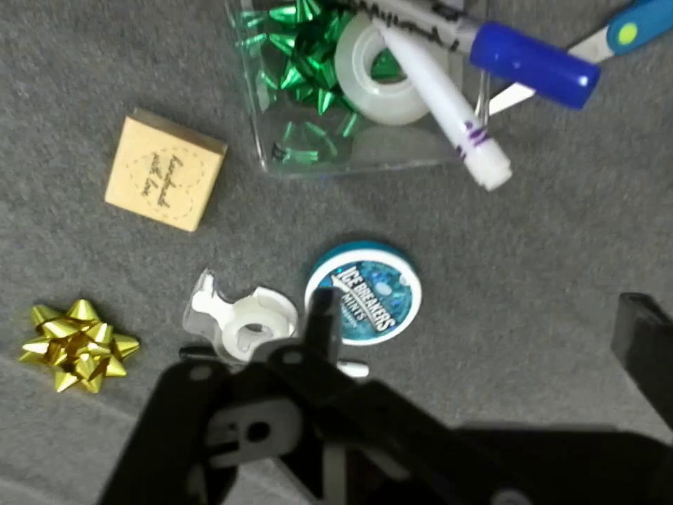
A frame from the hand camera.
Operator: What's the depth to the blue cap at pixel (519, 58), in cm?
Robot: I'd estimate 18.9 centimetres.
Operator: What length does the blue cap at pixel (519, 58) have, in cm?
Robot: My estimate is 4.7 centimetres.
Operator: Camera-to-white marker at pixel (486, 160) range, in cm?
Robot: Approximately 21.1 centimetres.
